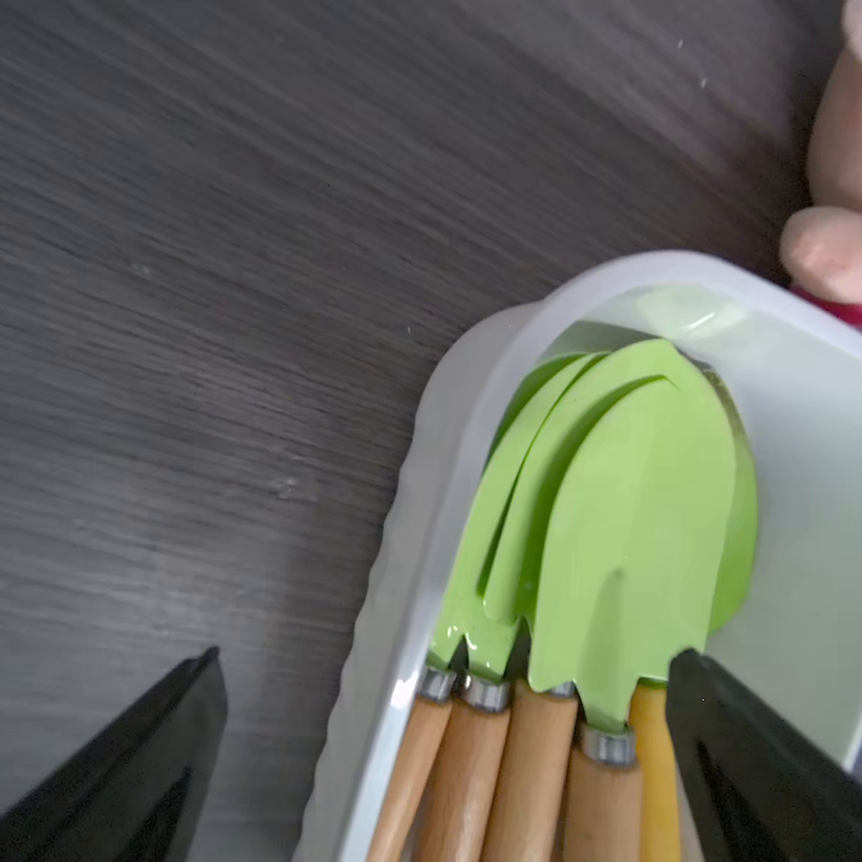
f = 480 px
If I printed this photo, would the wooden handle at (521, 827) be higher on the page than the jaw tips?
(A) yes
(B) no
(B) no
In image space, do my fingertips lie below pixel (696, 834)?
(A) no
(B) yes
(A) no
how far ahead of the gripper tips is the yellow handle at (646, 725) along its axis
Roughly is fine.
3 centimetres.
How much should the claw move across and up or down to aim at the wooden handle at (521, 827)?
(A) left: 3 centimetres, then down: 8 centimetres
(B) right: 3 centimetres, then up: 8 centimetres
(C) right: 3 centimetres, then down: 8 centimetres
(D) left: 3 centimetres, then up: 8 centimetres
(C) right: 3 centimetres, then down: 8 centimetres
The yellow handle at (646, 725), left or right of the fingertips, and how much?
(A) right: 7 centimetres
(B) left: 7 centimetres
(A) right: 7 centimetres
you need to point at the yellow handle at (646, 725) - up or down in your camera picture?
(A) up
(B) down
(B) down
